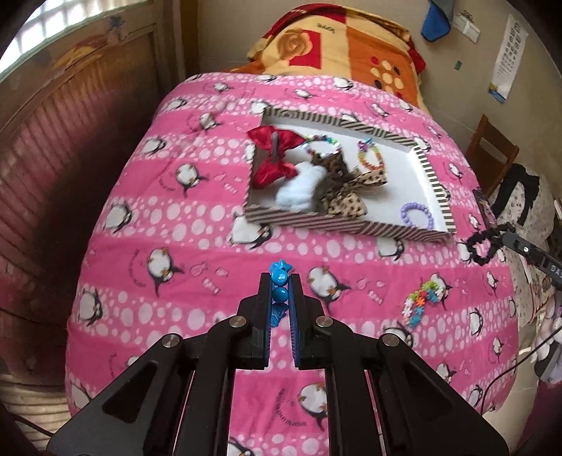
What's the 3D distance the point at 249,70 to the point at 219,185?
473 mm

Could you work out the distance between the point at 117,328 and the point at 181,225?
155 mm

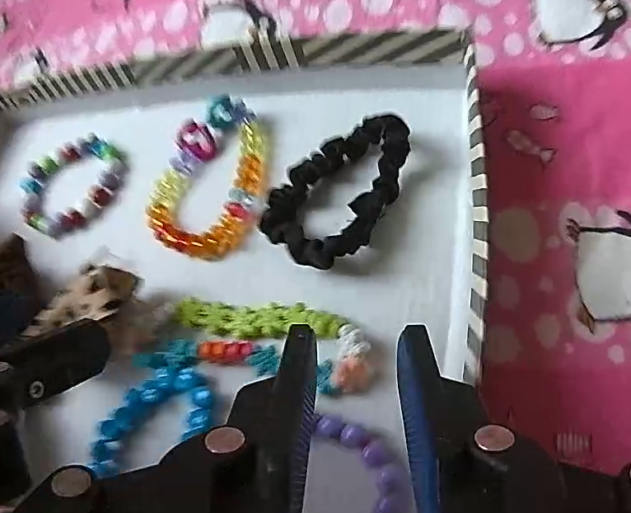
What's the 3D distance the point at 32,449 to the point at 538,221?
244 mm

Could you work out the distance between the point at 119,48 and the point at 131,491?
308 mm

